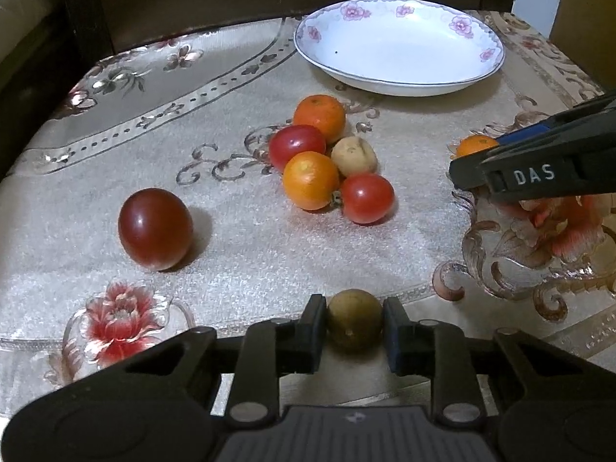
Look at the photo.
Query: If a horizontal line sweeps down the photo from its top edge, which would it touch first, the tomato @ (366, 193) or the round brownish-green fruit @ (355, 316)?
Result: The tomato.
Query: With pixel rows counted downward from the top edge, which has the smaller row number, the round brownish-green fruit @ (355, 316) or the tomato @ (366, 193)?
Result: The tomato.
